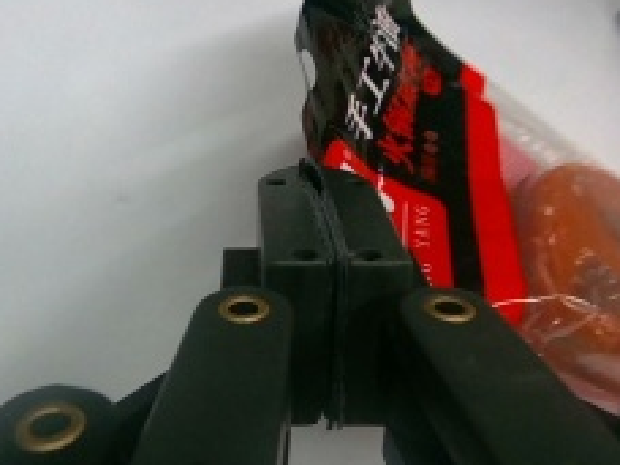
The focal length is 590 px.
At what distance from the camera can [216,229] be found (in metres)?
0.138

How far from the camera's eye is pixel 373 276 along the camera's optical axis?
0.084m

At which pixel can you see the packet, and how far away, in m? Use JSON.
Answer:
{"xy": [577, 256], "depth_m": 0.131}

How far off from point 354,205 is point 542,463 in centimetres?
5.5

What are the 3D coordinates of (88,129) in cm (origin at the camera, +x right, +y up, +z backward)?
(-5.4, 2.5, -14.1)

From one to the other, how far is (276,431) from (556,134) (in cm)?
17.0

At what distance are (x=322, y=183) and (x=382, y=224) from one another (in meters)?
0.019

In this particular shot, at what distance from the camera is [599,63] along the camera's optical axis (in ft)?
0.772

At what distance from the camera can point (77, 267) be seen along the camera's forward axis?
121 mm

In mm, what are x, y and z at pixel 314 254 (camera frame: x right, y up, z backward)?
(0, -3, -88)

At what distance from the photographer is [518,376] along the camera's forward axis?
0.217 ft

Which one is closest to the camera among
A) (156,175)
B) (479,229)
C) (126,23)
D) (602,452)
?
(602,452)

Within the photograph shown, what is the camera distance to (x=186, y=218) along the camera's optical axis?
13.7cm

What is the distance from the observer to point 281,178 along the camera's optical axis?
12.1 cm

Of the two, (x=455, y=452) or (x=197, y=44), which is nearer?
(x=455, y=452)

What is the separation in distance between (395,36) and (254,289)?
0.085 metres

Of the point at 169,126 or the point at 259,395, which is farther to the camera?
the point at 169,126

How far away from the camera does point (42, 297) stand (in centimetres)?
11.5
